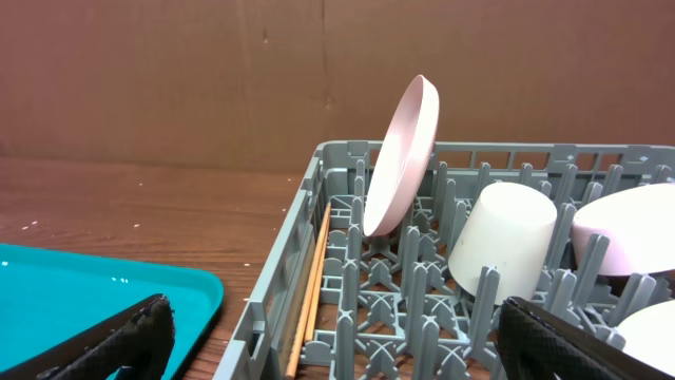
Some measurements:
Prompt: Before grasping the small white cup at (504, 236), does the gripper need to go left?
Response: No.

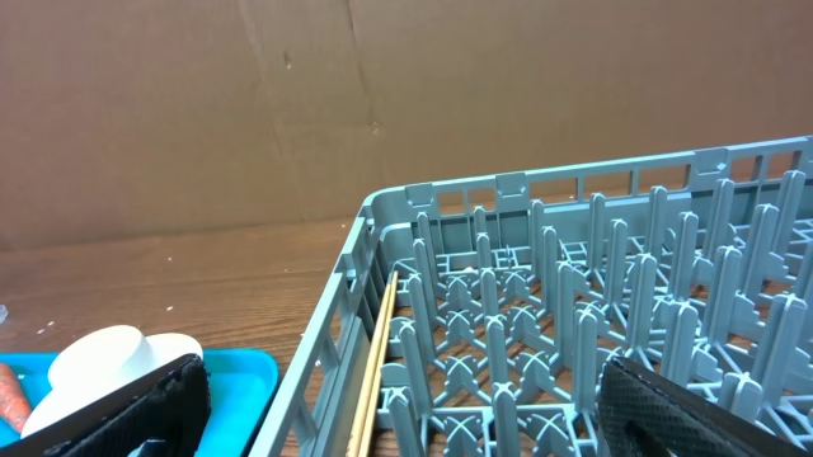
Prompt: Before grasping the pale wooden stick at (388, 304), does the gripper need to go left?
Response: Yes.

